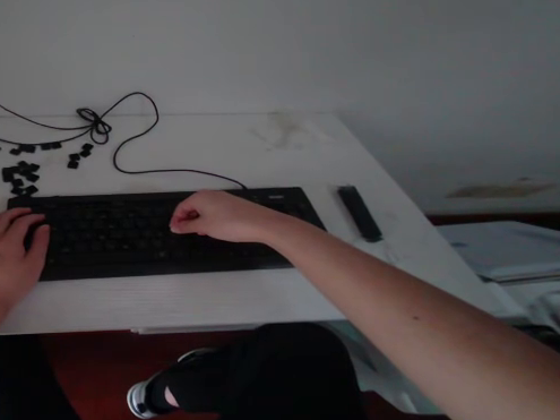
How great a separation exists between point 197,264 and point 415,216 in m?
0.34

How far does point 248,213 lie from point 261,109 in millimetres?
376

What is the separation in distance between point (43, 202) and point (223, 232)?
0.778 feet

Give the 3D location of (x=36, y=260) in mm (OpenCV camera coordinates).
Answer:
(-245, 83, 336)

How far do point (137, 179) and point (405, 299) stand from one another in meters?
0.33

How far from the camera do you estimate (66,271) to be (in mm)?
371

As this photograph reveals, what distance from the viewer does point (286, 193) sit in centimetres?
56.8

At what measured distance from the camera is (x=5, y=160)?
1.382 feet

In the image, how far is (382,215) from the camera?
0.63 meters

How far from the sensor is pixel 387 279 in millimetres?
358

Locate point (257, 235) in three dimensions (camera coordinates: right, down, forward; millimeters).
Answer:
(-21, 32, 380)

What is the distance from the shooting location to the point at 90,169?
476 millimetres

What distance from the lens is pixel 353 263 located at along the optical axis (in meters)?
0.37

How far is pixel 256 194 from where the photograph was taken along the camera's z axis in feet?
1.81

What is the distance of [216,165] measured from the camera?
1.890 ft

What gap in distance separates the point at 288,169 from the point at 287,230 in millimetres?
264

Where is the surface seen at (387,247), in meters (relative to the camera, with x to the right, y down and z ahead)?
(0.120, 0.058, 0.596)
